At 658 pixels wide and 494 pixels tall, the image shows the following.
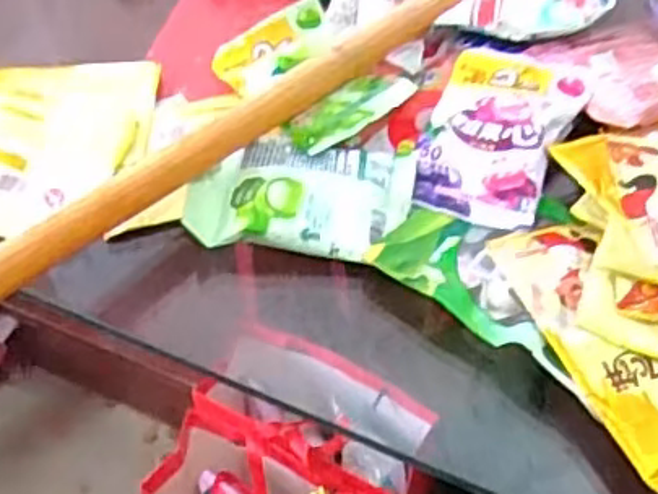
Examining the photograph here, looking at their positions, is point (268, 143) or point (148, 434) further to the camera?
point (148, 434)

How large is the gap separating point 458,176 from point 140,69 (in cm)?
23.8

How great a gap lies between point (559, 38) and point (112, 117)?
0.30m

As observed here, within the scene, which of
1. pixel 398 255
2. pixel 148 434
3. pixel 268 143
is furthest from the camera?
pixel 148 434

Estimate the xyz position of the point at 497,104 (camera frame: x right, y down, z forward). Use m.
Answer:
(0.106, -0.089, 0.566)

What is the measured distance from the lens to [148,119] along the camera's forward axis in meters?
0.59

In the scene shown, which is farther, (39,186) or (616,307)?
(39,186)

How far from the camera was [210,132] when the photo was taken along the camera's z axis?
526 millimetres

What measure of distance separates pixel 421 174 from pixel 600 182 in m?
0.10

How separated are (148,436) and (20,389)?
17.5cm

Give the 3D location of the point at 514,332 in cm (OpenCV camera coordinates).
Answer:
(9.5, 4.4, 46.5)

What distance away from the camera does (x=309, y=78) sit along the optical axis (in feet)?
1.87

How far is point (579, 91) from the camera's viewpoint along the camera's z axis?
572 millimetres

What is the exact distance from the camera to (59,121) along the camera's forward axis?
0.58m

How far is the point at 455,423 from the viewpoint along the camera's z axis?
697 millimetres

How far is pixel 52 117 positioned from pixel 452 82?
0.851 ft

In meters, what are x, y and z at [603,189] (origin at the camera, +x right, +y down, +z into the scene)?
(0.154, -0.032, 0.509)

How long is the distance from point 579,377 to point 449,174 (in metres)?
0.16

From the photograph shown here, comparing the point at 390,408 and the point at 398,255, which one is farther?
the point at 390,408

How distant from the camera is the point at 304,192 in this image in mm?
527

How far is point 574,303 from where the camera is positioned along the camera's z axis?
1.554ft

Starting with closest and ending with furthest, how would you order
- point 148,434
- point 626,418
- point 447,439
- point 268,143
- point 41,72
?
1. point 626,418
2. point 268,143
3. point 41,72
4. point 447,439
5. point 148,434

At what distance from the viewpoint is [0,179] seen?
1.813ft
